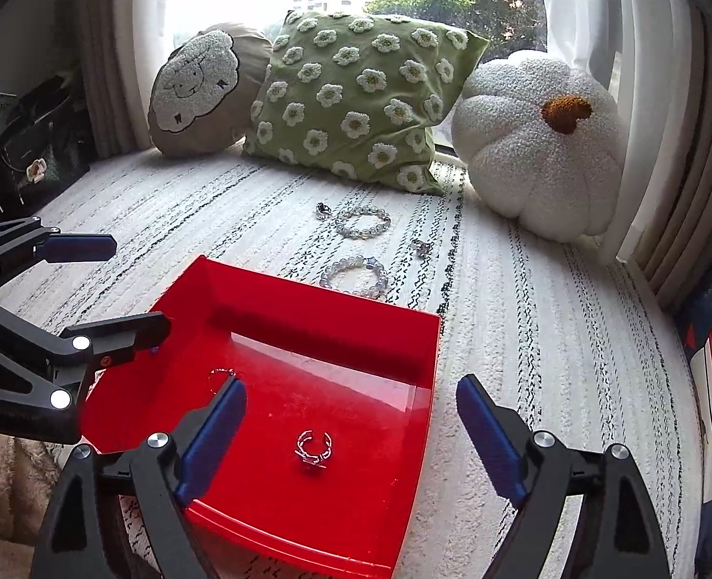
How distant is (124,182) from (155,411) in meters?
0.581

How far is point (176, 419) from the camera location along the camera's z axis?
0.186m

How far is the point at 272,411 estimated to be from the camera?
0.665ft

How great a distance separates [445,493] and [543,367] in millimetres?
160

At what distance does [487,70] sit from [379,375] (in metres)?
0.512

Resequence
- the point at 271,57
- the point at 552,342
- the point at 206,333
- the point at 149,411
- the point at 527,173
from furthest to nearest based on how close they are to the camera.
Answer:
the point at 271,57, the point at 527,173, the point at 552,342, the point at 206,333, the point at 149,411

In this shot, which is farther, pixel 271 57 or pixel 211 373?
pixel 271 57

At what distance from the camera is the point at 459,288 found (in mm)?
317

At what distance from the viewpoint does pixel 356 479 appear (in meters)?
0.172

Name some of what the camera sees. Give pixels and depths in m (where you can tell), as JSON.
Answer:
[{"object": "open-band ring", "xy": [313, 447]}, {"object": "striped cover", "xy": [523, 313], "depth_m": 0.298}]

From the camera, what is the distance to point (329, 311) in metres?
0.234

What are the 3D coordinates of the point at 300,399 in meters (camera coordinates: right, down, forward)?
(-0.041, 0.082, 0.212)

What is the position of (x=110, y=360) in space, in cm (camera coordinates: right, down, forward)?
(-9.6, 2.8, 8.7)

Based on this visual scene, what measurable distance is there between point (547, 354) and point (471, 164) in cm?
31.9

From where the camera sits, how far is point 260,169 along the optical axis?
0.515 m

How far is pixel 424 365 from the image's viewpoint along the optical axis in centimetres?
21.5

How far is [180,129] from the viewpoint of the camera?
0.503m

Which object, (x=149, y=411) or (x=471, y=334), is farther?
(x=471, y=334)
